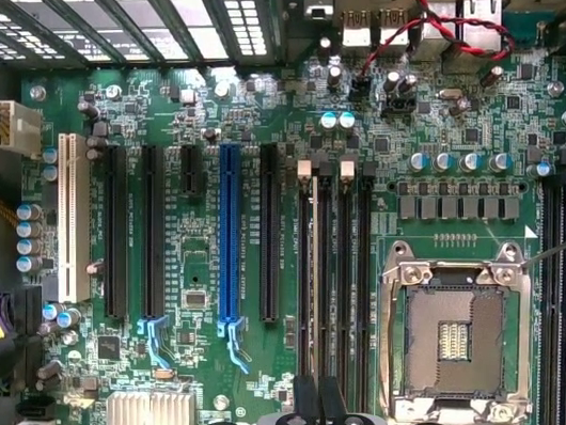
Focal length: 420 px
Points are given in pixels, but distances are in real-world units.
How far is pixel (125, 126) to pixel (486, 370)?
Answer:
229 millimetres.
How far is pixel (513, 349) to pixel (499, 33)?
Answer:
154 millimetres.
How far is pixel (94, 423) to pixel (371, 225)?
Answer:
183 millimetres.
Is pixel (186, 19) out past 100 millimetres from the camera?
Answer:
Yes.
